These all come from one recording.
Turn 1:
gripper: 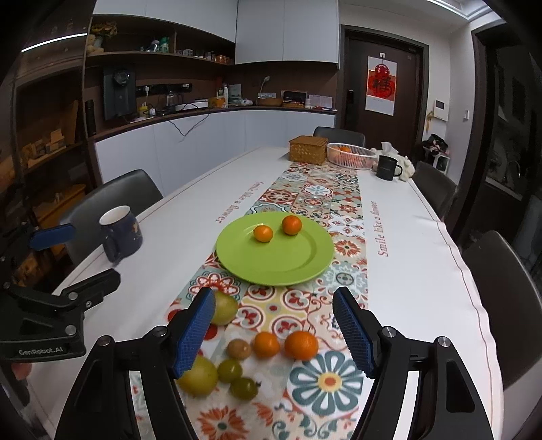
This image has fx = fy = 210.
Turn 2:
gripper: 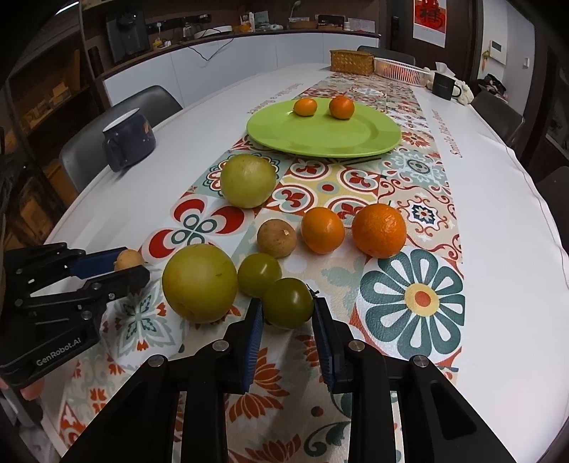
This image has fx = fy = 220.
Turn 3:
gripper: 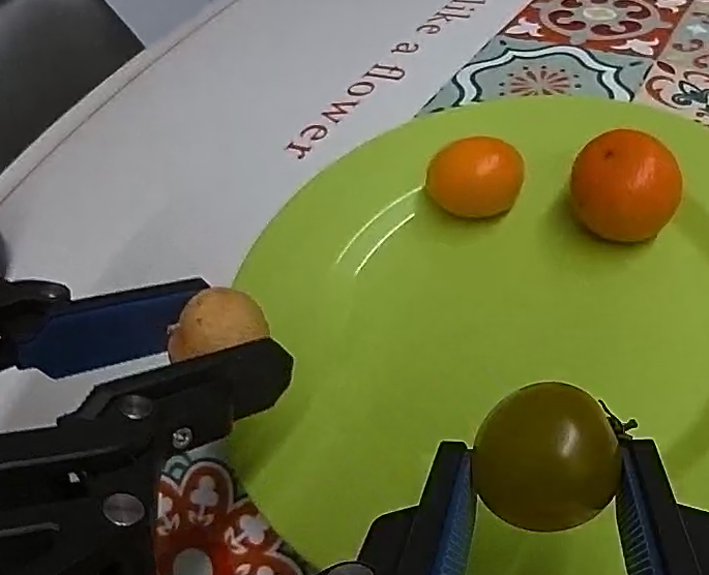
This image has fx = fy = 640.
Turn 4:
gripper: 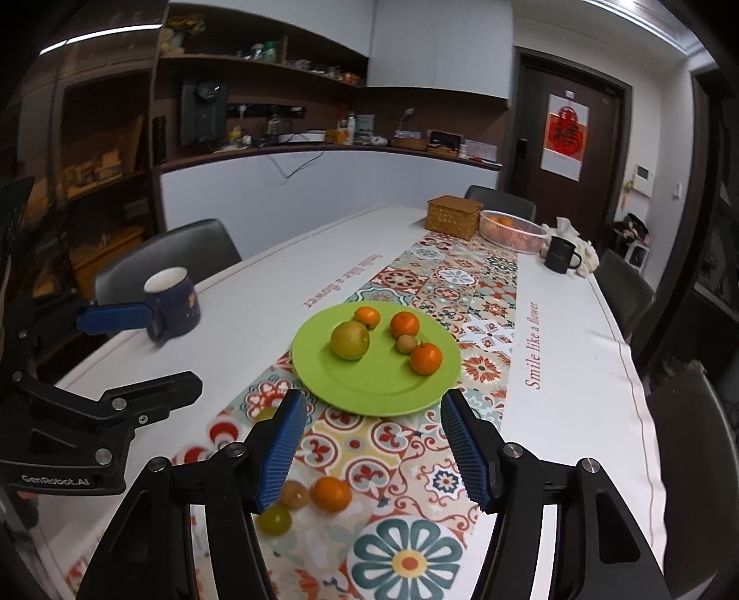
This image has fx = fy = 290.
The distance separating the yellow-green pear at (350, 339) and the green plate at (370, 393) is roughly 67 millimetres.
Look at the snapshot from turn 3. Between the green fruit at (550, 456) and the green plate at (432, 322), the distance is 125 millimetres.
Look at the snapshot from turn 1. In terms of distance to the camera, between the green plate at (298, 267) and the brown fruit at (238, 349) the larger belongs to the green plate.
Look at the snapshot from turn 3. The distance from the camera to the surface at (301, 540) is 168 millimetres.
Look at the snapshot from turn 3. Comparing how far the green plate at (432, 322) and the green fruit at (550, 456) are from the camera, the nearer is the green fruit.
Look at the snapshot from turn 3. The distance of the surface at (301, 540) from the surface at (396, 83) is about 255 millimetres.
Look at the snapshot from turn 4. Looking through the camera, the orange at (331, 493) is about 198 millimetres away.
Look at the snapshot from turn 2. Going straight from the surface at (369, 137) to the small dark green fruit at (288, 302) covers 255 millimetres.
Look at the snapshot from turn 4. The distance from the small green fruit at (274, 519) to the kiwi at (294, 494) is 30 millimetres.
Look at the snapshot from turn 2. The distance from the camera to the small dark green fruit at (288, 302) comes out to 107 millimetres.
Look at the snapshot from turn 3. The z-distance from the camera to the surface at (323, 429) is 200 millimetres.
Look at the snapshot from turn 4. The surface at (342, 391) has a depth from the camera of 307 millimetres.
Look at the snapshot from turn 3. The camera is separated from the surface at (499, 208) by 234 millimetres.
